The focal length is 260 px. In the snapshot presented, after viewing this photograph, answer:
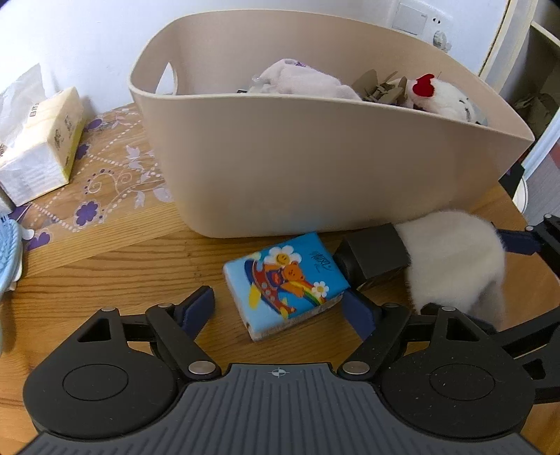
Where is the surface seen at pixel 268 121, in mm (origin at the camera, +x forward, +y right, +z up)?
(89, -4, 39)

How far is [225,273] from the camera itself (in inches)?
5.84

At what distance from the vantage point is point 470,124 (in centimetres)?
9.4

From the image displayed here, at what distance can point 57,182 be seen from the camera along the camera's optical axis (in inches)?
7.39

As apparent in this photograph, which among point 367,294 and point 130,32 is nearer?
point 367,294

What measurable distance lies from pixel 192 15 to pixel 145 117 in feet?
0.569

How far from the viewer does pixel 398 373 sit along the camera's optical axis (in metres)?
0.055

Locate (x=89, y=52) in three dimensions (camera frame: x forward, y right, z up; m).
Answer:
(0.196, -0.228, 0.214)

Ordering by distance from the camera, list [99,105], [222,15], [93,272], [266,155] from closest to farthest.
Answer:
[266,155]
[93,272]
[222,15]
[99,105]

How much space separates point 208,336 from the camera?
0.487 feet

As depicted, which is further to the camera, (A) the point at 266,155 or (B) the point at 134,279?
(B) the point at 134,279

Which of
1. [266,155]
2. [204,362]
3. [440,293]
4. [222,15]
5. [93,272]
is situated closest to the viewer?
[204,362]

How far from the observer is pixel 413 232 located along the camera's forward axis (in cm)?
16.3

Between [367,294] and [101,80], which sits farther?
[101,80]

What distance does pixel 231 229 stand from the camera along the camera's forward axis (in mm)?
162

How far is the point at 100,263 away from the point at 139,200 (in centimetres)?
6.3

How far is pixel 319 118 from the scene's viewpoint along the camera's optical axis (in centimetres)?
8.9

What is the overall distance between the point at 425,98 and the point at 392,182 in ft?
0.433

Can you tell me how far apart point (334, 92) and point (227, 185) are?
84 millimetres

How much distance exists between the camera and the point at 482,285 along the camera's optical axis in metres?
0.117

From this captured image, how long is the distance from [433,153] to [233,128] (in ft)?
0.319

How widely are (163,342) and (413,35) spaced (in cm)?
53.4

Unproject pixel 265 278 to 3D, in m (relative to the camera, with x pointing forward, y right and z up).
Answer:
(0.147, -0.008, -0.027)
